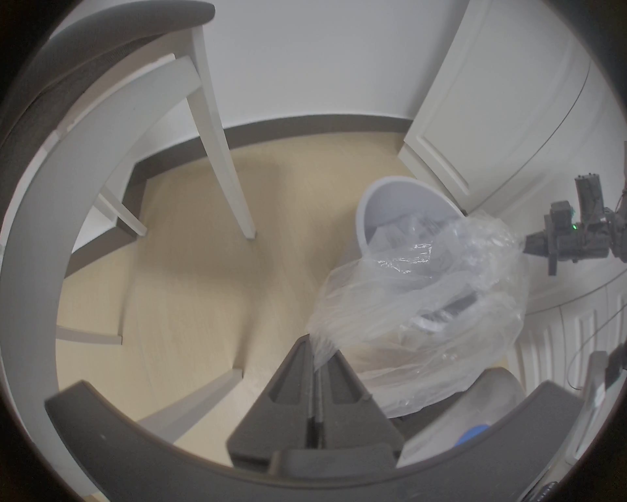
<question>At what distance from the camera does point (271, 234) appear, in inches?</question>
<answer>Roughly 17.2 inches.</answer>
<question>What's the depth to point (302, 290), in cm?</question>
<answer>38.9 centimetres, roughly.</answer>
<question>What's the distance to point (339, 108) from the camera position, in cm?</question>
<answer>Maybe 56.7 centimetres.</answer>
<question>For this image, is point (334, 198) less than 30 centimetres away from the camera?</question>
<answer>No</answer>
